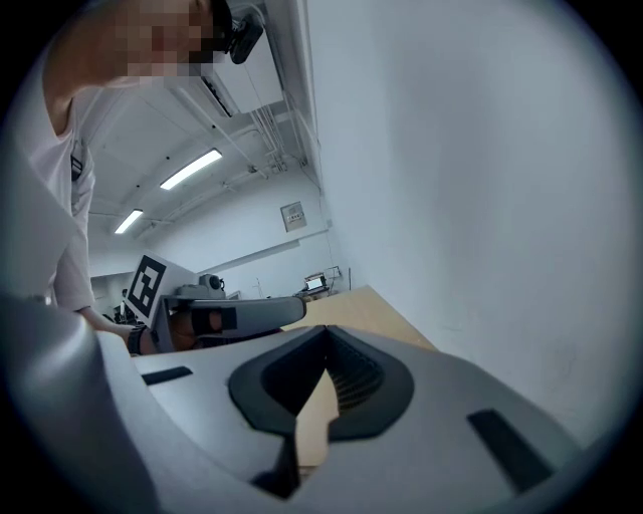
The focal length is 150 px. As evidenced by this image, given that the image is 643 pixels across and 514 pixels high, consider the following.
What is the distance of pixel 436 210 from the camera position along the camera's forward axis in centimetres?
24.5

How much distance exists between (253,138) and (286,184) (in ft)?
3.49

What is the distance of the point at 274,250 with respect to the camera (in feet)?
9.81

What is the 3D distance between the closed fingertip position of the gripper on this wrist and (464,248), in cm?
27.0

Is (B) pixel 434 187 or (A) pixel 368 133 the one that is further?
(A) pixel 368 133

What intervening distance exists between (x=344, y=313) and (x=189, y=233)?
4.05 meters

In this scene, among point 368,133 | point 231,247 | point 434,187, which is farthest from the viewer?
point 231,247

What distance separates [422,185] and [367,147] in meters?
0.28

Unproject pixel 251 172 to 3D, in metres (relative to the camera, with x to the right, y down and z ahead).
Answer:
(-1.217, -1.425, 2.236)

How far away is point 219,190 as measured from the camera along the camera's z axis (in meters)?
2.62

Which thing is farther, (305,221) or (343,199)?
(305,221)

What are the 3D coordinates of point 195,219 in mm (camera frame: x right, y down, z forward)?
(-2996, -866, 2879)

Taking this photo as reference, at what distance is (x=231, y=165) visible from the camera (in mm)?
2321

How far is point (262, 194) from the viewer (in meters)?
2.82

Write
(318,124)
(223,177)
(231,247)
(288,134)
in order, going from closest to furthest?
(318,124) → (288,134) → (223,177) → (231,247)

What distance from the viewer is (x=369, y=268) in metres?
0.93

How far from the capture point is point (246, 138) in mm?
1800

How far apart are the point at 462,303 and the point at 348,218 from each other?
99.1 cm

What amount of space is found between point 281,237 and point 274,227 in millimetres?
247

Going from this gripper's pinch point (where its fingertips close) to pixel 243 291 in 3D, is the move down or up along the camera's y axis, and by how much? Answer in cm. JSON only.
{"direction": "down", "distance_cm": 73.5}

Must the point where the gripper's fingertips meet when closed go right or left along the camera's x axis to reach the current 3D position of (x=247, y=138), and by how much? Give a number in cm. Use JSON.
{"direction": "left", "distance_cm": 114.3}

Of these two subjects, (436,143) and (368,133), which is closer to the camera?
(436,143)

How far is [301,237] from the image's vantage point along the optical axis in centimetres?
293.6

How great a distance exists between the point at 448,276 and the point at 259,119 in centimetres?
250.2

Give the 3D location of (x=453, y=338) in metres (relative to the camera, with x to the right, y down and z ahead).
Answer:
(0.299, 0.190, 0.260)

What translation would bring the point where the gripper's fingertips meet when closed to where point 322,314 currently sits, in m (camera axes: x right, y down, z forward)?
(-0.003, 0.274, 0.712)

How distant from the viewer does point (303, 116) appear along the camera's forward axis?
1211mm
